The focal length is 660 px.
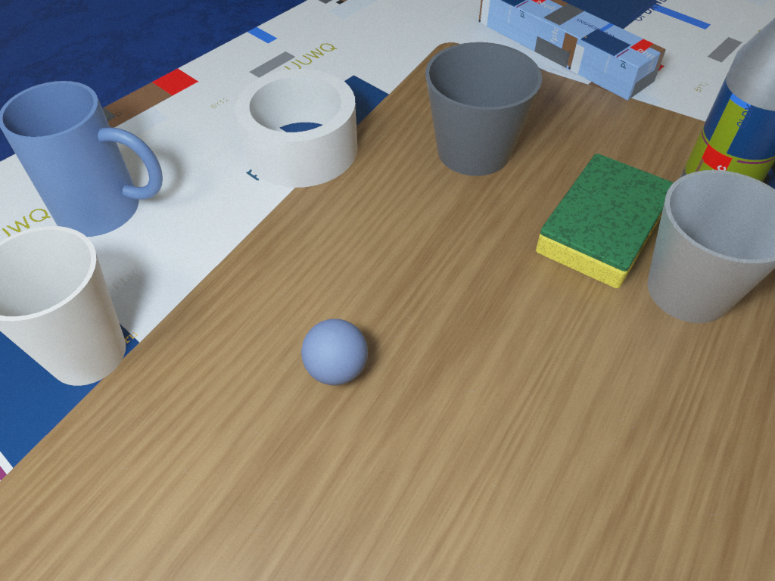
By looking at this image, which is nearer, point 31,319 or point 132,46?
point 31,319

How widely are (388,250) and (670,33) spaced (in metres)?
0.43

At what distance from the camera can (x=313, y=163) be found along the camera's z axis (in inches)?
20.93

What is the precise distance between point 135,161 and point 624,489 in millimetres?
465

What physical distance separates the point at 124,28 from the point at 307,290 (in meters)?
2.20

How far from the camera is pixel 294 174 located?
0.54m

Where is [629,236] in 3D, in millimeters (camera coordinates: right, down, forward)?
(176, -39, 477)

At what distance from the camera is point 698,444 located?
1.326ft

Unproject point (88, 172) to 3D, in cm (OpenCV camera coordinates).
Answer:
(-21.6, -8.5, 47.5)

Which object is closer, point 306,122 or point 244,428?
point 244,428

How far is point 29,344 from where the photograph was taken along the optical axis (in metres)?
0.38

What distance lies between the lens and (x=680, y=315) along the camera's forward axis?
0.46 meters

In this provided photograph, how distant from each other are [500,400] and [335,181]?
239mm

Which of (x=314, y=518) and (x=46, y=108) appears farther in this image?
(x=46, y=108)

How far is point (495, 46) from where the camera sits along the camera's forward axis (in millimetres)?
540

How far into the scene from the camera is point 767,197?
43.3 cm

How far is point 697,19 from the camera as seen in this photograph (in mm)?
709
